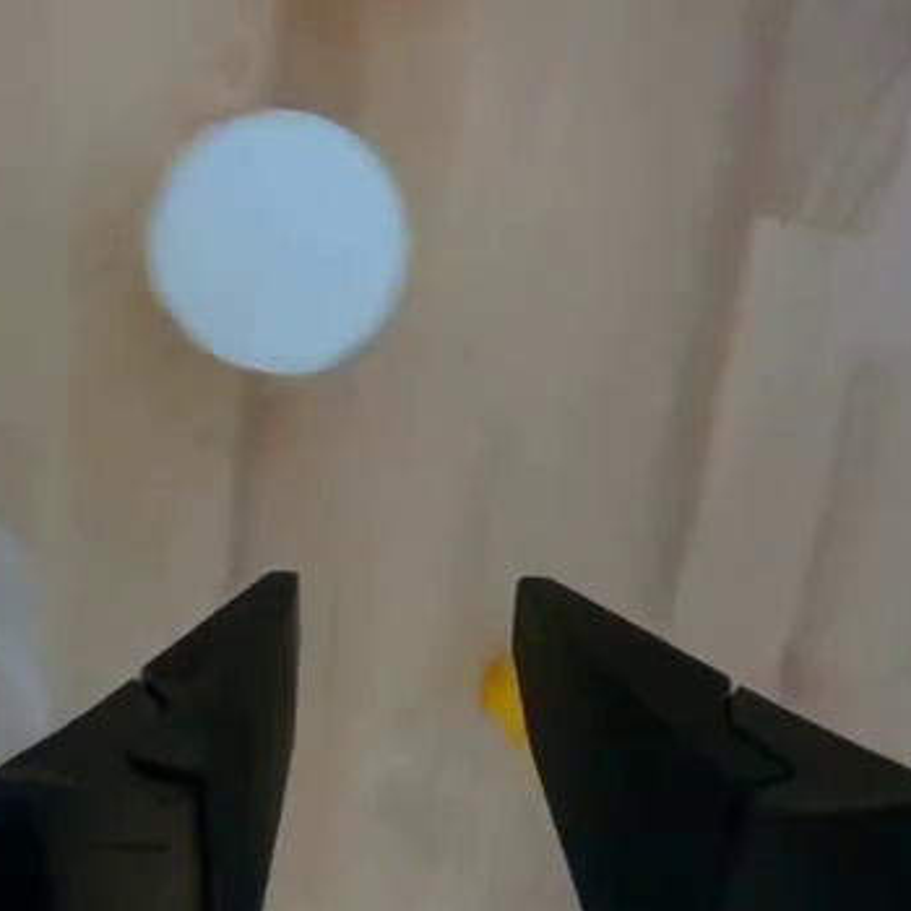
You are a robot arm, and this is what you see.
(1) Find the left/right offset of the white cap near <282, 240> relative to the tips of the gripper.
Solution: left 21 mm
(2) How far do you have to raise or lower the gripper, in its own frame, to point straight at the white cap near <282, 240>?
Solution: up 44 mm
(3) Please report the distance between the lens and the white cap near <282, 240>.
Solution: roughly 149 mm
